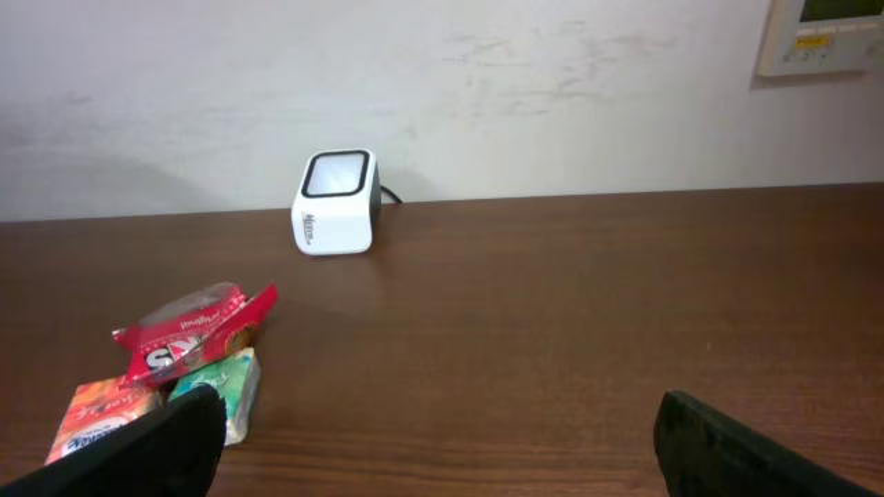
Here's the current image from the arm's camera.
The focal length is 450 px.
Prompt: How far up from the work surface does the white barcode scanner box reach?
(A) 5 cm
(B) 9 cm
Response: (B)

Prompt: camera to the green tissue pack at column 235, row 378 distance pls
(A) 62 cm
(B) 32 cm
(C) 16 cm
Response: (B)

